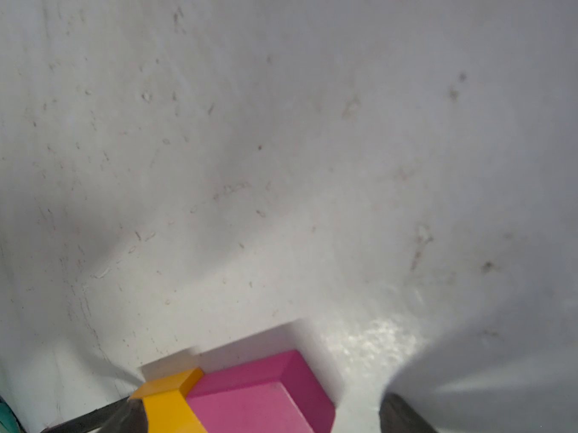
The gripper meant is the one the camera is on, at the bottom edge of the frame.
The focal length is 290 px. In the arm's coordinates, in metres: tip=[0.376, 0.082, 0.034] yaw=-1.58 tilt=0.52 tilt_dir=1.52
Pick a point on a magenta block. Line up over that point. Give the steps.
Magenta block: pixel (261, 405)
Going straight down, the gripper lands at: (271, 397)
Error right in the image ≈ -0.004 m
Error up in the image ≈ -0.006 m
Image right, in the arm's axes = (cos(yaw), sin(yaw)) = (cos(-1.58), sin(-1.58)) = (-0.009, -1.000)
Image up, in the arm's axes = (-sin(yaw), cos(yaw)) = (1.000, -0.009)
Move = error right * image right + error up * image up = -0.004 * (-0.009, -1.000) + (-0.006) * (1.000, -0.009) = (-0.006, 0.004) m
Target = tip + move = (0.376, 0.082) + (-0.006, 0.004) = (0.370, 0.086) m
Distance to move = sqrt((-0.006)^2 + 0.004^2) = 0.007 m
Lined up to begin with (within 0.02 m)? 0.007 < 0.02, so yes
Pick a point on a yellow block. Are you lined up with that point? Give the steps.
Yellow block: pixel (173, 421)
Going straight down, the gripper lands at: (271, 397)
Error right in the image ≈ -0.054 m
Error up in the image ≈ -0.046 m
Image right, in the arm's axes = (cos(yaw), sin(yaw)) = (cos(-1.58), sin(-1.58)) = (-0.009, -1.000)
Image up, in the arm's axes = (-sin(yaw), cos(yaw)) = (1.000, -0.009)
Move = error right * image right + error up * image up = -0.054 * (-0.009, -1.000) + (-0.046) * (1.000, -0.009) = (-0.046, 0.054) m
Target = tip + move = (0.376, 0.082) + (-0.046, 0.054) = (0.330, 0.136) m
Distance to move = sqrt((-0.046)^2 + 0.054^2) = 0.071 m
Lined up (within 0.02 m)? 0.071 >= 0.02, so no
